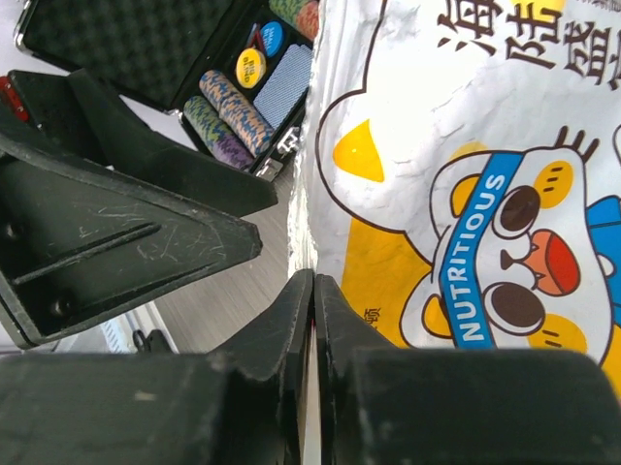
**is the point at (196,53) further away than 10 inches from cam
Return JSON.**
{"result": true}

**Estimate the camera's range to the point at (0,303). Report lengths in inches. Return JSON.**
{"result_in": 5.3}

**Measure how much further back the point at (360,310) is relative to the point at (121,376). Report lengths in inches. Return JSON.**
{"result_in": 5.6}

